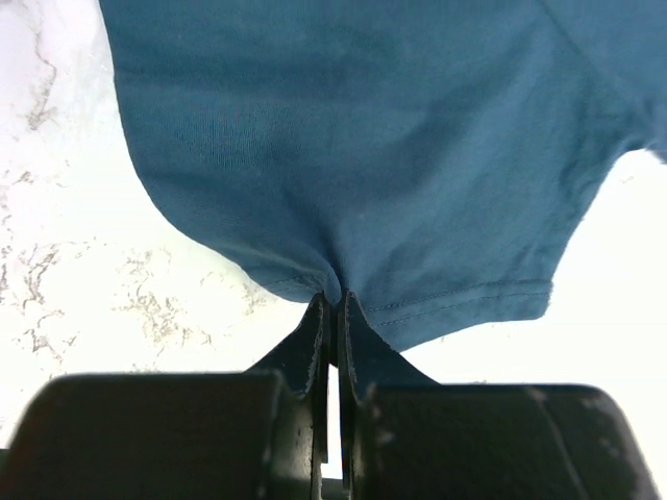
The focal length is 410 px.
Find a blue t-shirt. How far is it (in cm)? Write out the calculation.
Position in the image: (409, 153)
Edges: (139, 175), (606, 175)
Span in the image = 606 - 139 = 467 px
Actual span ≈ 19.1 cm
Depth = focal length × actual span / span in the image = 410 × 19.1 / 467 = 16.8 cm
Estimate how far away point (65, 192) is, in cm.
13.9
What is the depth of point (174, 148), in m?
0.138
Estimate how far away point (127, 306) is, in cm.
16.0
